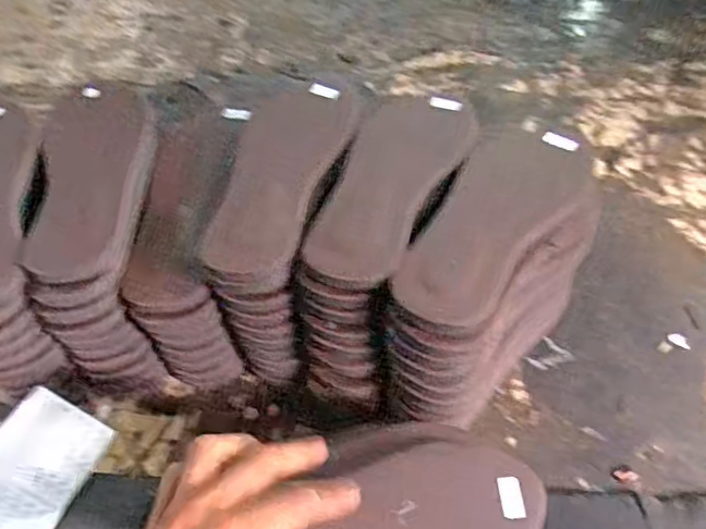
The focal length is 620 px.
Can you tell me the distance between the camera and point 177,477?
357mm

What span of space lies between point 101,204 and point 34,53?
1.636 ft

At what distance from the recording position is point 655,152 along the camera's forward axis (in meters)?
0.688

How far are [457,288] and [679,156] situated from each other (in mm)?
405

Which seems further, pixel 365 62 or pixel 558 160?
pixel 365 62

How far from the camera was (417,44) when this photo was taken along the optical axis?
0.847 m

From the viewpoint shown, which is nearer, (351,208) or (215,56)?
(351,208)

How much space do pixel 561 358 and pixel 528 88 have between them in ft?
1.164

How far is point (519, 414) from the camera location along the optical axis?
539 mm

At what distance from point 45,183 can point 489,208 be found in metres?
0.373

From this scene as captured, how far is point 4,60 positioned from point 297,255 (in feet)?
2.228

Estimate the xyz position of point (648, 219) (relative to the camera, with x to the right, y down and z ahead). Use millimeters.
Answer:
(301, -46, 635)

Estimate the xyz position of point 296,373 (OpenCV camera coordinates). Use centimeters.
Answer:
(-4.8, 9.4, 53.4)

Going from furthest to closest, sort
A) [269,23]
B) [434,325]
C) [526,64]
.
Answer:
1. [269,23]
2. [526,64]
3. [434,325]

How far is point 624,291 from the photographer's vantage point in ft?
1.948

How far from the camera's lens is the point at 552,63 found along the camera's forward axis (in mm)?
785

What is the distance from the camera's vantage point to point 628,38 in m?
0.812

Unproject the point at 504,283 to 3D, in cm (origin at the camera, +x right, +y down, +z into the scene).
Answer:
(10.6, 1.3, 43.6)

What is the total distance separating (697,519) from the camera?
466mm

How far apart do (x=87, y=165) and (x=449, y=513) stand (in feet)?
1.345

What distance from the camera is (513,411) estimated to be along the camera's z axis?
54.0 cm

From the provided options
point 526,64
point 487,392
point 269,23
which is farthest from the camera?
point 269,23

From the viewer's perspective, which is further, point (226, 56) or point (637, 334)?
point (226, 56)
